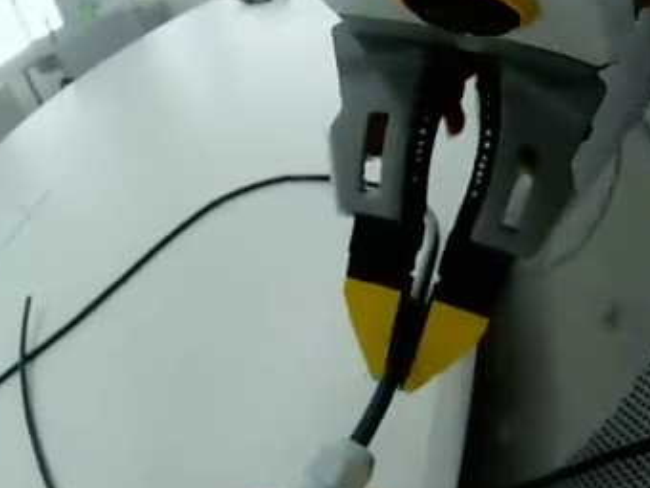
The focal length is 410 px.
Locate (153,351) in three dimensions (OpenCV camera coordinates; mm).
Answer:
(-124, 74, 266)

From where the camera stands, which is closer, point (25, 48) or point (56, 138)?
point (56, 138)

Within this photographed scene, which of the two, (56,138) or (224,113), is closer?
(224,113)

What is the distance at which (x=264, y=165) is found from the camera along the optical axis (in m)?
0.416

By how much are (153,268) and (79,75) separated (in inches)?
50.39

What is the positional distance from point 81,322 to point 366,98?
0.304 m

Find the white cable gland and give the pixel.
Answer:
(325, 481)

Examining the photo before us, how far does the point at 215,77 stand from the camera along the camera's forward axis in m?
0.680

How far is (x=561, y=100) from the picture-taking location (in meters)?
0.096

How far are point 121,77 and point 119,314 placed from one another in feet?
2.842

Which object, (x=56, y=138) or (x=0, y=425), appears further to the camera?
(x=56, y=138)

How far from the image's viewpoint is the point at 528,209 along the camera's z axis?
11.0 centimetres

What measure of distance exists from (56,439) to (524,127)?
12.83 inches

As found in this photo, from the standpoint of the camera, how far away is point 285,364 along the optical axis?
24.4 cm

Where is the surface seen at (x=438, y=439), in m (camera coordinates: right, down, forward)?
(0.063, 0.104, 0.195)

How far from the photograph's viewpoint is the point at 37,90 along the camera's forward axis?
2489 mm

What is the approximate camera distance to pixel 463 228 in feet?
0.397

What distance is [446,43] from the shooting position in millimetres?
106
